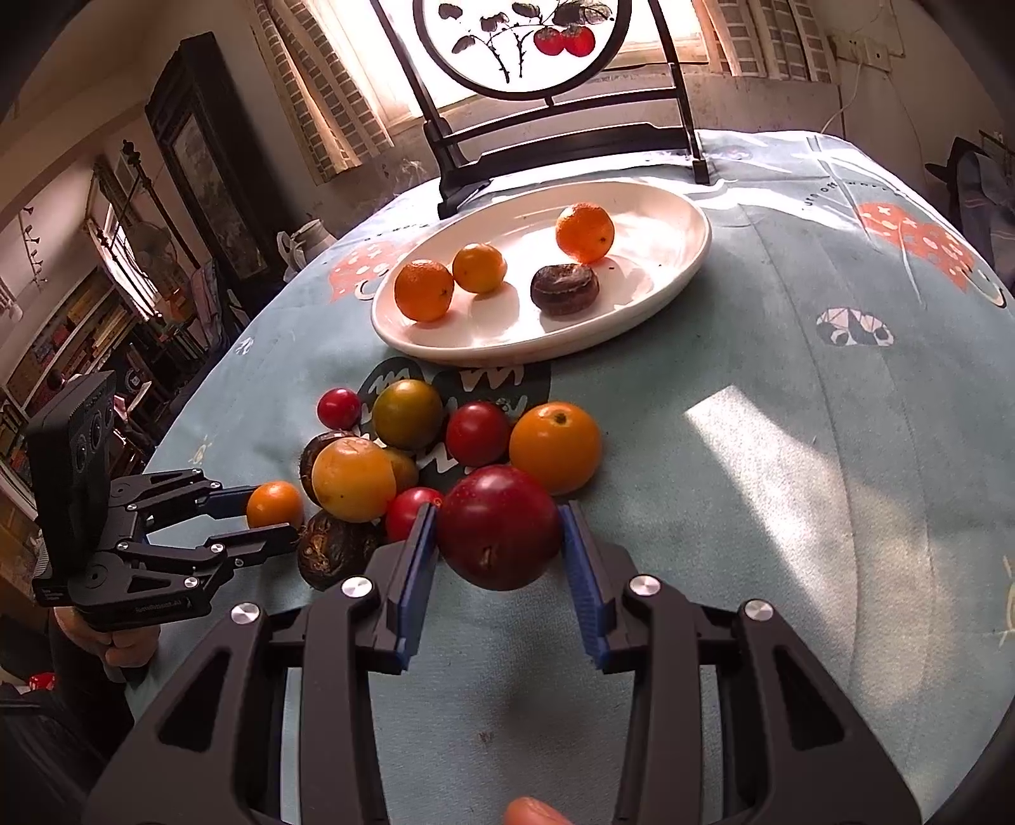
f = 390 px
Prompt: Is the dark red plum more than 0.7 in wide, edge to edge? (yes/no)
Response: yes

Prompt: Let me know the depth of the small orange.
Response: approx. 7.3 in

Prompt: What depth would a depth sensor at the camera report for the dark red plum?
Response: approx. 4.2 in

